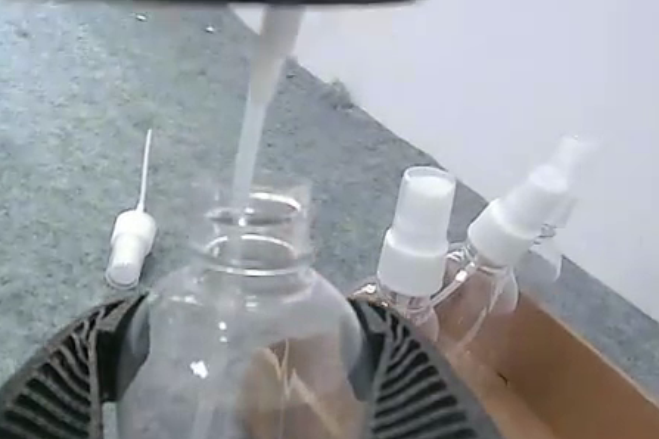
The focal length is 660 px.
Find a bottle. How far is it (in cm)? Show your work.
Position in the image: (245, 364)
Endpoints: (120, 355), (369, 361)
Size in pixels = sqrt((369 - 120)**2 + (361 - 355)**2) = 249 px
Physical size ~ 4.2 cm
Distance = focal length * physical size / size in pixels = 660 * 4.2 / 249 = 11.1 cm
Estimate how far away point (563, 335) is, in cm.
33.1
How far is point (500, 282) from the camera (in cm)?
27.8
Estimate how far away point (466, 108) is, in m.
0.53
